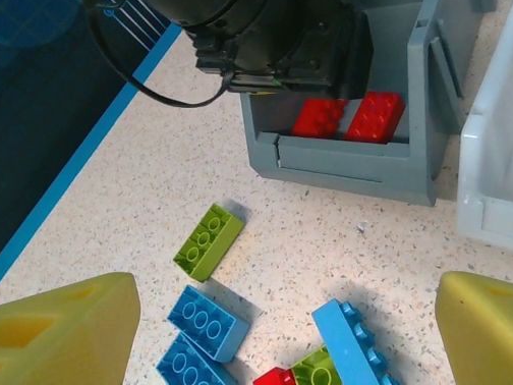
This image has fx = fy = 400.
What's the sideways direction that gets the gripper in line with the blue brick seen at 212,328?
left
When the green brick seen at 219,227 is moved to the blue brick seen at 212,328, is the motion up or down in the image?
down
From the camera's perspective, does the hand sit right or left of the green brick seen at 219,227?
right
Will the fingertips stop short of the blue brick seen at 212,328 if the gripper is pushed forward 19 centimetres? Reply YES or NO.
NO
